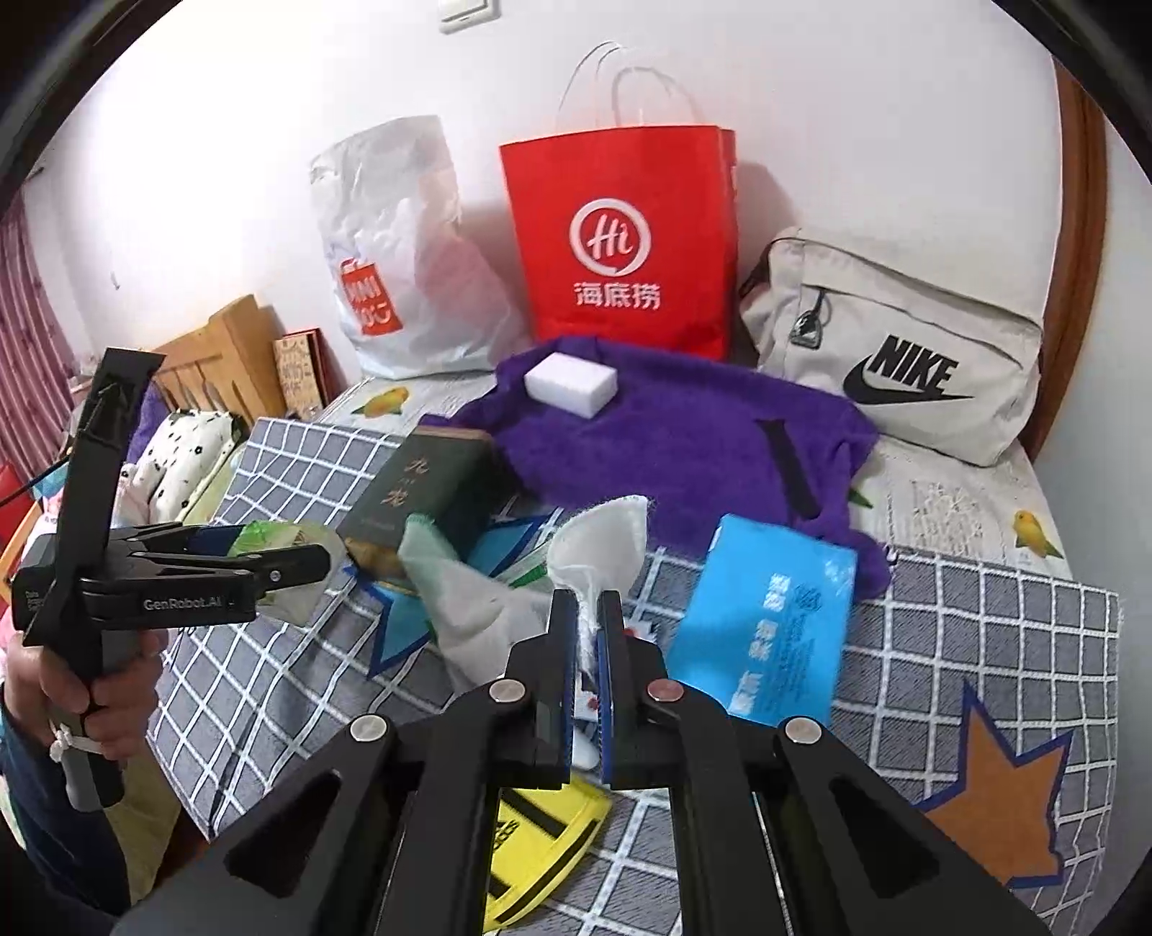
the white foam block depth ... 41.9 centimeters
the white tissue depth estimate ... 14.5 centimeters
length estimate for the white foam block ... 9.0 centimeters
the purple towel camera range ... 38.9 centimeters
